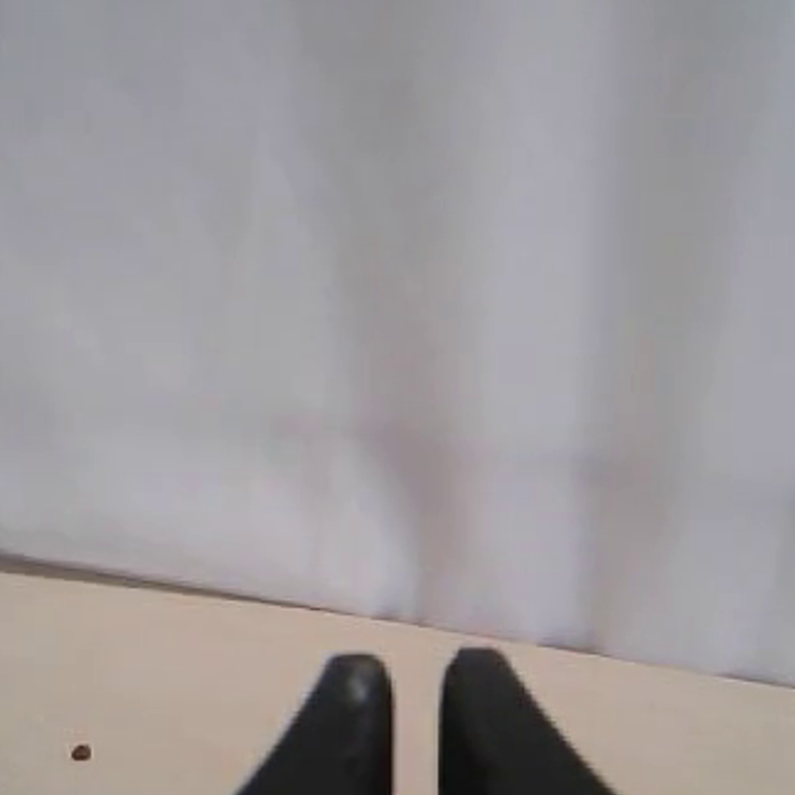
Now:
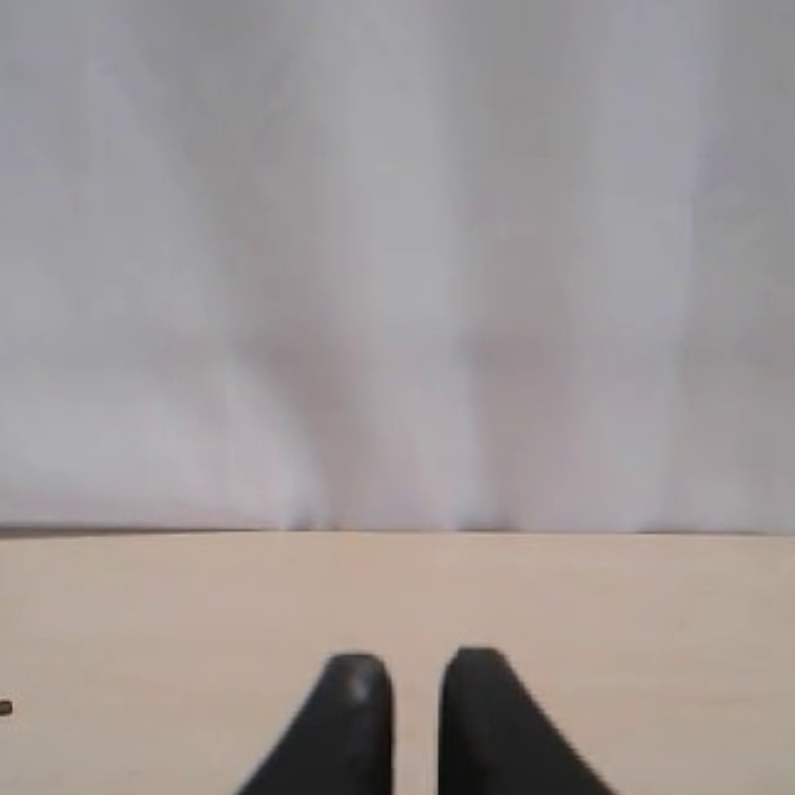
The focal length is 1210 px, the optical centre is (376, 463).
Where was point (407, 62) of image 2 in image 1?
[560, 187]
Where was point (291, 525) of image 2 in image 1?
[378, 613]
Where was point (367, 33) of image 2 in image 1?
[526, 155]
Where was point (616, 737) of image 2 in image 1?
out of view
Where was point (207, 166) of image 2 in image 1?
[353, 259]
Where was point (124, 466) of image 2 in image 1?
[226, 531]
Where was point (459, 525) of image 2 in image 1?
[544, 639]
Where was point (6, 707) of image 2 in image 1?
[83, 753]
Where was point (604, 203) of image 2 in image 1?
[734, 346]
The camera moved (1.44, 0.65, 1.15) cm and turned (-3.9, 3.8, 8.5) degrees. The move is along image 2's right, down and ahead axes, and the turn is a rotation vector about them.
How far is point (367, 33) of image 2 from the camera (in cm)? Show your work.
In image 1: (526, 155)
Lens distortion: small
Corrected for the turn = (526, 155) rotated by (3.9, -3.8, -8.5) degrees = (394, 54)
Shift in x = 394 - 367 = 27 px
Pixels from centre = 394 - 376 = 18 px
Depth = (focal length * move right - pixels from centre * move ahead) / shift = (1210 * 1.44 - 18 * 1.15) / 27 = (1742.4 - 20.7) / 27 = 1721.7 / 27 = 63.8 cm
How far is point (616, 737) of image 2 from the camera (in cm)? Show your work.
In image 1: out of view, so can't triangulate
Estimated depth ~ 55.3 cm
